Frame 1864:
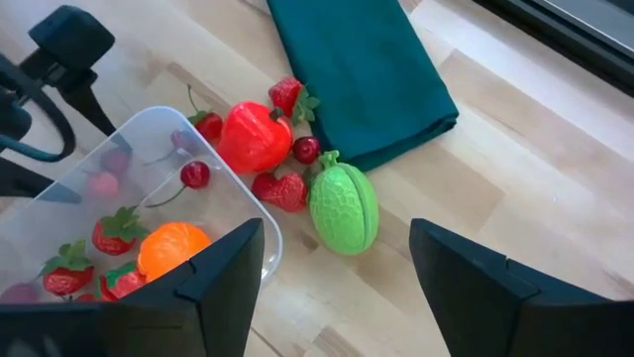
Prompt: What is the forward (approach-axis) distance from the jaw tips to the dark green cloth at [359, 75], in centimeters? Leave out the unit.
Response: 20.9

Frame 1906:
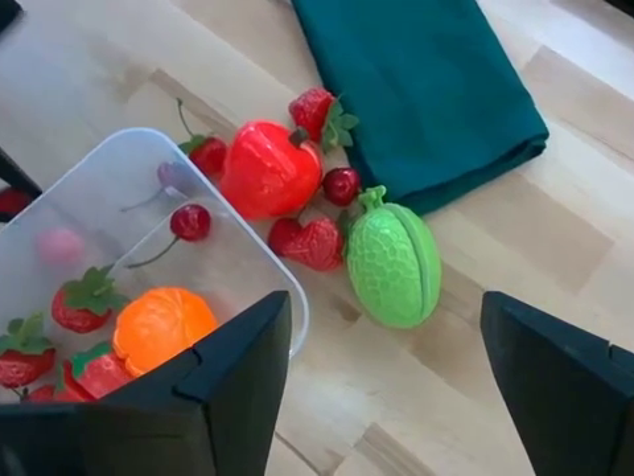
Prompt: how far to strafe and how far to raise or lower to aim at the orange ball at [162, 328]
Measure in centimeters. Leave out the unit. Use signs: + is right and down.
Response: -11.2, 6.6

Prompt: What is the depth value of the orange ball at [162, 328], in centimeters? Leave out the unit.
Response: 22.1

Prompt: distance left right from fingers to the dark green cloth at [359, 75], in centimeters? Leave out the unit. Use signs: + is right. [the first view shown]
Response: 2.8

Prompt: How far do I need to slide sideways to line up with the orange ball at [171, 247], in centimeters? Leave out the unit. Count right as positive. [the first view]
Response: -11.4

